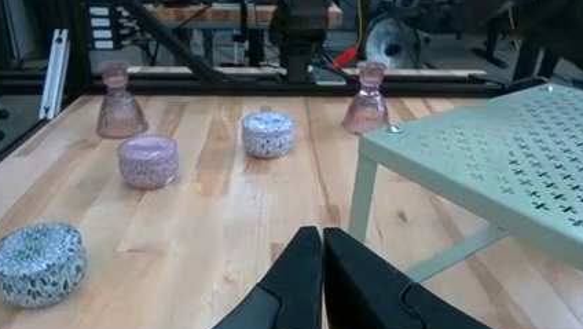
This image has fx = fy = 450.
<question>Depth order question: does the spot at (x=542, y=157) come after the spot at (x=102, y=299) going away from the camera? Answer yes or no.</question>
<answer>no</answer>
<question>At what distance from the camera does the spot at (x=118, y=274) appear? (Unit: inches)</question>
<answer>about 14 inches</answer>
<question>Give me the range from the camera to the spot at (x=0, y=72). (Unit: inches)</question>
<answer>about 30 inches</answer>
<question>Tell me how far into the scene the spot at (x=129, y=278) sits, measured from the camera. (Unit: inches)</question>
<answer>about 14 inches</answer>
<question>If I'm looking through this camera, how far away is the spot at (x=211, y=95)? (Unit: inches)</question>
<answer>about 30 inches</answer>
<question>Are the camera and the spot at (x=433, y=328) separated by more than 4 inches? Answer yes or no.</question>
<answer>no</answer>
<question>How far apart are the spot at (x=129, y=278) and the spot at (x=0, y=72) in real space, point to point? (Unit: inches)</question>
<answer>about 25 inches</answer>
